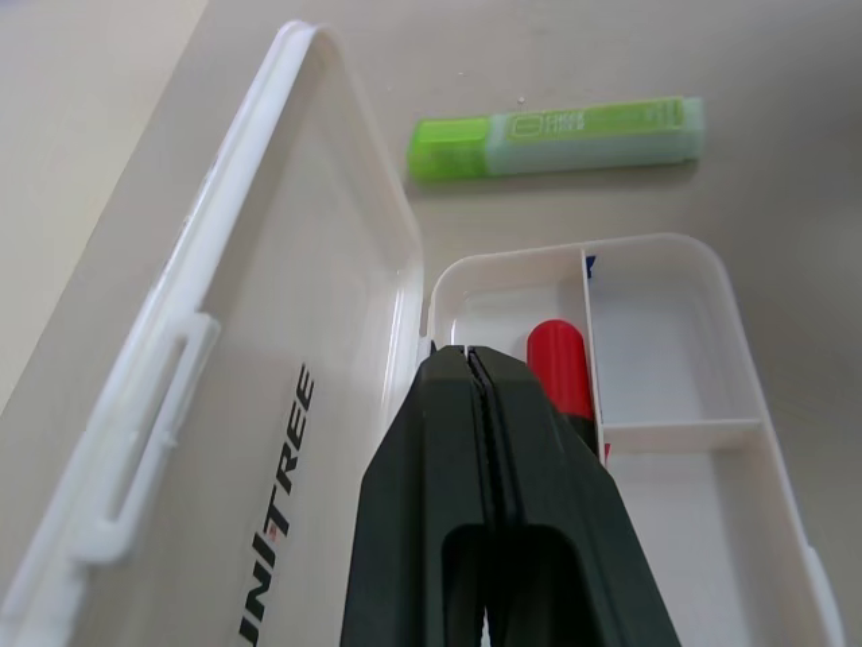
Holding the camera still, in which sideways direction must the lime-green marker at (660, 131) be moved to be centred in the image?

left

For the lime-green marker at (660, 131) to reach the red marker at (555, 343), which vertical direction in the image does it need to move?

down

